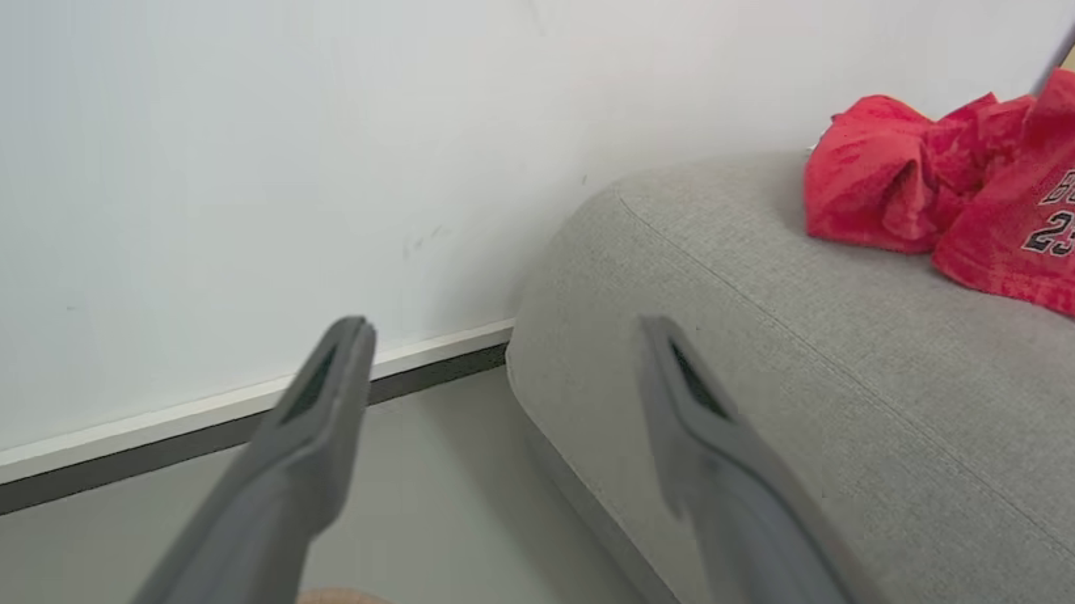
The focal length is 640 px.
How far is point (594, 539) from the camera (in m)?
0.641
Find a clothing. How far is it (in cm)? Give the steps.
Pixel: (1042, 189)
Endpoints: (972, 287), (1034, 98)
Span in the image = √((1034 − 972)² + (287 − 98)²) = 199 px
Actual span ≈ 12.5 cm
Depth = focal length × actual span / span in the image = 640 × 12.5 / 199 = 40.2 cm
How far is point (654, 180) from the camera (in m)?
0.542
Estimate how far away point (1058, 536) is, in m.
0.312
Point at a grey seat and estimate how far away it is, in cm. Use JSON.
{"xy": [1059, 468], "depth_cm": 33.0}
